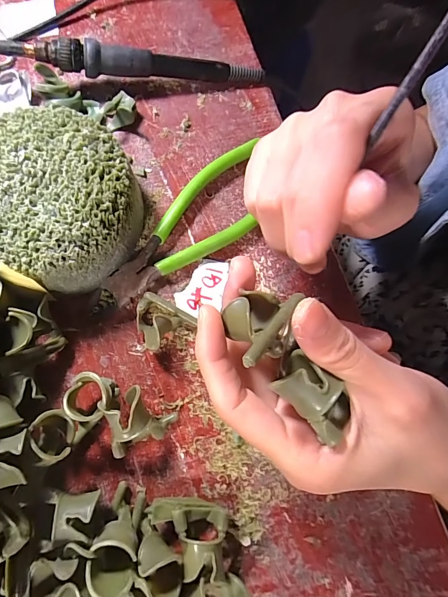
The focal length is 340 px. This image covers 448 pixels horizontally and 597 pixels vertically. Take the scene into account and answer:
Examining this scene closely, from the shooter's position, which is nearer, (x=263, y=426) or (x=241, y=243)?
(x=263, y=426)

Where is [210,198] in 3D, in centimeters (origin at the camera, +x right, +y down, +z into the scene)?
(-1.1, -6.9, 23.3)

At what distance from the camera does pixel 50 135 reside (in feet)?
0.569

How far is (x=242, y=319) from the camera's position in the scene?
14.5 centimetres

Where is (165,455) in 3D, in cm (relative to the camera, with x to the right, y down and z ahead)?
(-3.5, 8.7, 19.4)

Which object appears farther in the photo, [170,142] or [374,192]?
[170,142]

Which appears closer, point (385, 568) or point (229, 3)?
point (385, 568)

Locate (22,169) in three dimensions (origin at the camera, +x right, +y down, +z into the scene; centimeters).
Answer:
(-10.9, -7.0, 16.5)

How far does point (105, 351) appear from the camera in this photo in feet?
0.653

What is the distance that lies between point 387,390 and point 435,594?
14.6 cm

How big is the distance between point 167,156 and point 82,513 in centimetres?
21.9

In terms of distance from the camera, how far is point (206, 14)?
26.9 cm

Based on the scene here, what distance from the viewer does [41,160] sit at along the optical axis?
169mm

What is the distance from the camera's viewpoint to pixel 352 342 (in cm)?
14.0

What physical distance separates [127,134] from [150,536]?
24.5 centimetres

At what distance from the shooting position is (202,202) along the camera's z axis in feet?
0.760

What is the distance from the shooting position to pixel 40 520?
159 millimetres

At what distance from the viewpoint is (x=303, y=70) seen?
0.672 m

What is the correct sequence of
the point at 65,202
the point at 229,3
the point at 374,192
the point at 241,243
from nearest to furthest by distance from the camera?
the point at 374,192 → the point at 65,202 → the point at 241,243 → the point at 229,3

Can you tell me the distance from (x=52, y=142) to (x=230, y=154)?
11.5 cm

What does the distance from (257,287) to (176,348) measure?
66 mm

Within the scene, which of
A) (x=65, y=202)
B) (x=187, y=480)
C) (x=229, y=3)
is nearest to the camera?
(x=65, y=202)

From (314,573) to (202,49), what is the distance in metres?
0.349
